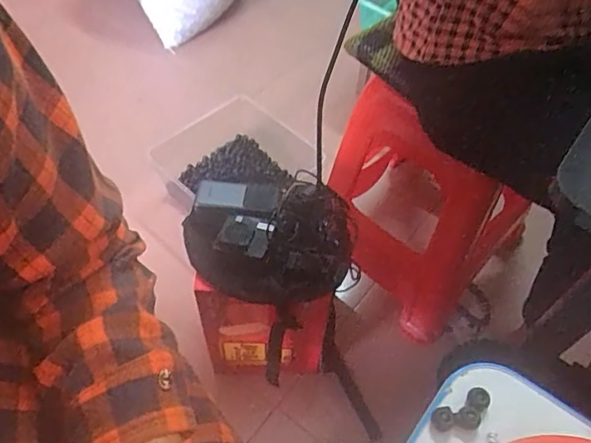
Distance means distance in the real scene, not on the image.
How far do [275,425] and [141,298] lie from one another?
2.404ft

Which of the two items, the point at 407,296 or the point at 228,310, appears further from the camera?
the point at 407,296

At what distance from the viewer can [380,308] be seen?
3.675 feet

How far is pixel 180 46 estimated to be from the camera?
1.649 meters

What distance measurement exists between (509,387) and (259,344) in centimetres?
58.8

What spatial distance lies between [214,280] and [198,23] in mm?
1117

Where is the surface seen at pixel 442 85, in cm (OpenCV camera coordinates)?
(20.9, -19.3, 74.5)

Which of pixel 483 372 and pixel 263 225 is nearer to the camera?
pixel 483 372

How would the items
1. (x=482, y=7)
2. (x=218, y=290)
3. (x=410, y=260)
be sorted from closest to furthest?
(x=482, y=7) < (x=218, y=290) < (x=410, y=260)

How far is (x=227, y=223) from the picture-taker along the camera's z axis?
2.648 feet

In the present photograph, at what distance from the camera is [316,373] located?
1062mm

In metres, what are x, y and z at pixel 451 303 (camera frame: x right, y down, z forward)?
(0.311, 0.163, 1.047)

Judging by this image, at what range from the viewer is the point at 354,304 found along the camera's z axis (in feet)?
3.792

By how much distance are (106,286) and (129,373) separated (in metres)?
0.062

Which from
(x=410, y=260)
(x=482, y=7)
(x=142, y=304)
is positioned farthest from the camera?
(x=410, y=260)

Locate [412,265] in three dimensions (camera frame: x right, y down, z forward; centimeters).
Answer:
(23.3, 8.7, 105.1)

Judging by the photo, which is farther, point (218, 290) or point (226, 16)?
point (226, 16)

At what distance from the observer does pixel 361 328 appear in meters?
1.133

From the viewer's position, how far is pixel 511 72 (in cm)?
71.0

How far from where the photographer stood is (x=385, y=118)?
0.875 metres

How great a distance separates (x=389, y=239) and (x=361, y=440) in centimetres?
38.6

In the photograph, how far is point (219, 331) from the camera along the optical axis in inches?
35.03

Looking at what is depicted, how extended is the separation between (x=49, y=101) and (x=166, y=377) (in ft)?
0.580
